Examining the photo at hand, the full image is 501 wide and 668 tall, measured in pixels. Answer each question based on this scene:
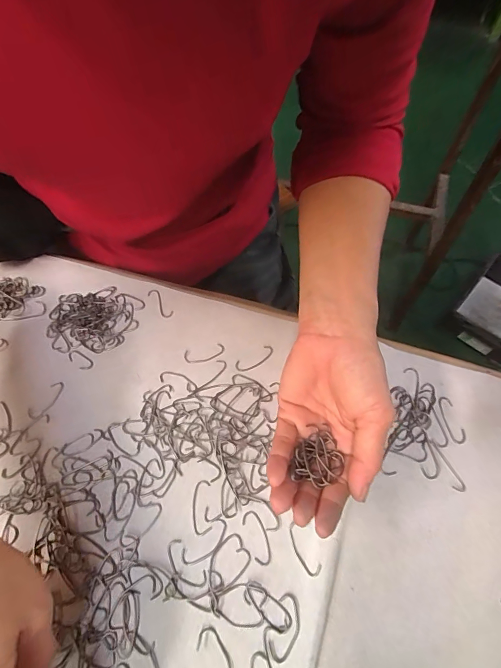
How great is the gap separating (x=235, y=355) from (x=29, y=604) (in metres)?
0.216

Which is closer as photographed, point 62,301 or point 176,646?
point 176,646

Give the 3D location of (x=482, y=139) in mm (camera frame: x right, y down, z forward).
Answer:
(685, -568, 1084)

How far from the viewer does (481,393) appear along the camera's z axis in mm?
299

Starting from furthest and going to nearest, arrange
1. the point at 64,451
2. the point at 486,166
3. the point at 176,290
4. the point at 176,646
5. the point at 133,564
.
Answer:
the point at 486,166 → the point at 176,290 → the point at 64,451 → the point at 133,564 → the point at 176,646

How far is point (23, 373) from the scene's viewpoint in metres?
0.322

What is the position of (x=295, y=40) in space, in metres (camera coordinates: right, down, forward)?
(0.022, -0.138, 0.180)

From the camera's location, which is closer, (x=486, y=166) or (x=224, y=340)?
(x=224, y=340)

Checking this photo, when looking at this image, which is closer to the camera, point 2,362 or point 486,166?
point 2,362

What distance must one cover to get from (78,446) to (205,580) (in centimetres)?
14.5

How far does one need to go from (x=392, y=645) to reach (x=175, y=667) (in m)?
0.141

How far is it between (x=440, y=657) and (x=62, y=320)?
39.9 centimetres

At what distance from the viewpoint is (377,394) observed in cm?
21.3

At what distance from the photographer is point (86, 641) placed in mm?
219

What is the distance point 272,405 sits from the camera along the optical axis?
296mm

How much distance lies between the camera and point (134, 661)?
213mm

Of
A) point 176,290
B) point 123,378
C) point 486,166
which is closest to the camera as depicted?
point 123,378

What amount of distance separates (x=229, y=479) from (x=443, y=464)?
167 millimetres

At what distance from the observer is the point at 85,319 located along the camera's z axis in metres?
0.343

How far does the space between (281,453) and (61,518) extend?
0.177 meters

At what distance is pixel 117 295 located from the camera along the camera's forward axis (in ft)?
1.181

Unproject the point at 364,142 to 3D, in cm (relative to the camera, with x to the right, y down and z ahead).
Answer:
(8.6, -14.3, 27.8)

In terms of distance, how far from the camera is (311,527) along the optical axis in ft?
0.813
